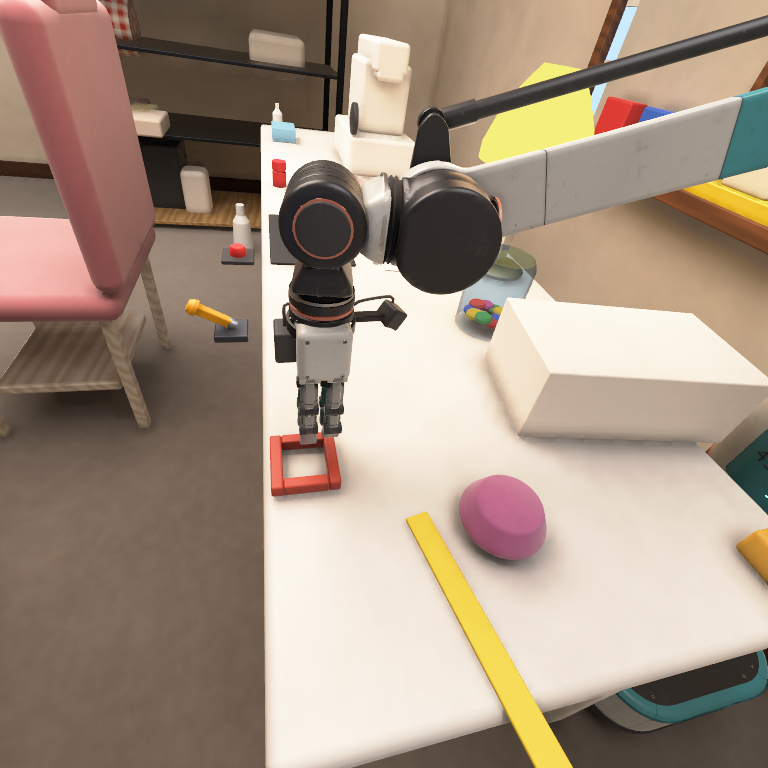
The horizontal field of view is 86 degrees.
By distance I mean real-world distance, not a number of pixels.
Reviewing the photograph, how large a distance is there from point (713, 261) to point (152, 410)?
2.017 m

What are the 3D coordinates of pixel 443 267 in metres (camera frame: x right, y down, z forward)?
(0.049, -0.097, 0.339)

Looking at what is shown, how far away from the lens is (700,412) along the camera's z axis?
623 mm

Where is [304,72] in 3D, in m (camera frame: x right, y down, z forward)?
(-0.463, -1.816, 2.375)

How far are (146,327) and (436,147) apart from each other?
197.9cm

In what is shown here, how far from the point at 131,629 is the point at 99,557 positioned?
241 mm

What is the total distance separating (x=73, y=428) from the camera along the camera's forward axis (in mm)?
1466

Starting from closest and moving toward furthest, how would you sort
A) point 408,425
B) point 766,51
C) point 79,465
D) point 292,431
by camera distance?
1. point 292,431
2. point 408,425
3. point 766,51
4. point 79,465

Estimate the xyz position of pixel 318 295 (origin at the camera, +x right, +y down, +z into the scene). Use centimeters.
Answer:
(-5.8, -7.8, 36.0)

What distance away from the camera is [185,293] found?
2.215 m

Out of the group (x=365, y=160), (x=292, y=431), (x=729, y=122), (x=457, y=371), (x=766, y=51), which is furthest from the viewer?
(x=365, y=160)

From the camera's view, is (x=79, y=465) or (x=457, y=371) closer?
(x=457, y=371)

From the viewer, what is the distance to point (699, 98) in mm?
1222

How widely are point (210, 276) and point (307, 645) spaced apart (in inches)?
93.62

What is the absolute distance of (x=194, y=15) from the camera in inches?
107.94

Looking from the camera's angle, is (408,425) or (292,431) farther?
(408,425)

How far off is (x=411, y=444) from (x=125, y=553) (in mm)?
1055

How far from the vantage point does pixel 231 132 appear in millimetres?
2690

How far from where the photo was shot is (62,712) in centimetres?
90.3

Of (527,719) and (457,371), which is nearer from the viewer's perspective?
(527,719)

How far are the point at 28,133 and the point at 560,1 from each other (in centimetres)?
356.5

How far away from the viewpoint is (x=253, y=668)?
1010 millimetres

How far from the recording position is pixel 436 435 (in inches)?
23.94
